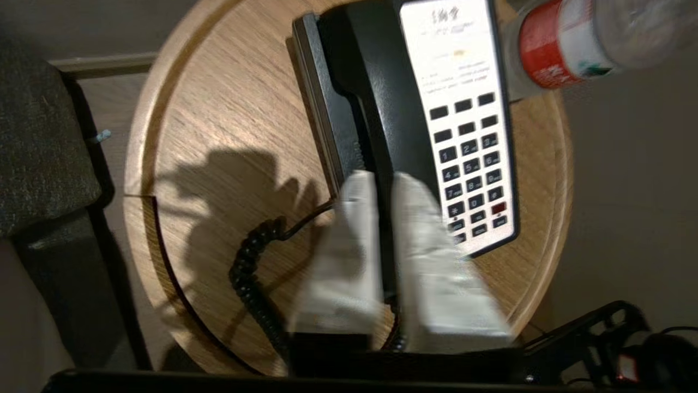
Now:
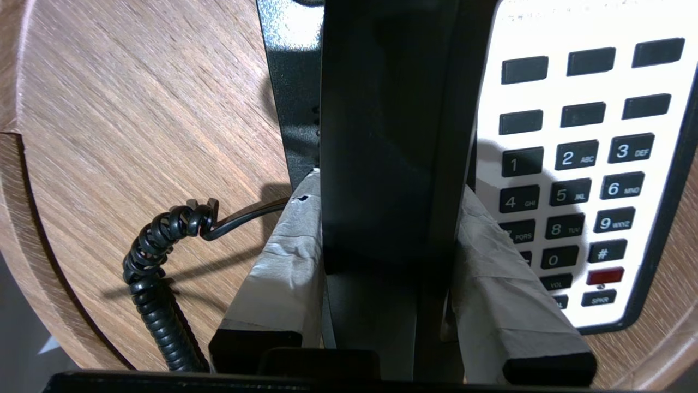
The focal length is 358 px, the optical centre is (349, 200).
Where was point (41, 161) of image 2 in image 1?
[169, 212]
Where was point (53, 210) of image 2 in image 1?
[176, 246]
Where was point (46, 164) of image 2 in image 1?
[173, 213]
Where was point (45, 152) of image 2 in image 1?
[172, 205]
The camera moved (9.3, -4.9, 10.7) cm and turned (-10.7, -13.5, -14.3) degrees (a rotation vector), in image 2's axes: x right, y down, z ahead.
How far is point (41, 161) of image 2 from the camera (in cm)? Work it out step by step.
Same point in image 1: (169, 212)
Lens distortion: small
Corrected for the turn = (169, 212) rotated by (10.7, 13.5, 14.3) degrees = (272, 115)
Parallax in x = 272 - 41 = 231 px
Pixels from centre = 272 - 349 = -77 px
Depth = (focal length * move right - pixels from centre * move ahead) / parallax = (358 * 9.3 - (-77) * 10.7) / 231 = (3329.4 - (-823.9)) / 231 = 4153.3 / 231 = 18.0 cm
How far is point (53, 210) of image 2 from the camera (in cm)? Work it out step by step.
Same point in image 1: (176, 246)
Lens distortion: small
Corrected for the turn = (176, 246) rotated by (10.7, 13.5, 14.3) degrees = (273, 147)
Parallax in x = 273 - 53 = 220 px
Pixels from centre = 273 - 349 = -76 px
Depth = (focal length * move right - pixels from centre * move ahead) / parallax = (358 * 9.3 - (-76) * 10.7) / 220 = (3329.4 - (-813.2)) / 220 = 4142.6 / 220 = 18.8 cm
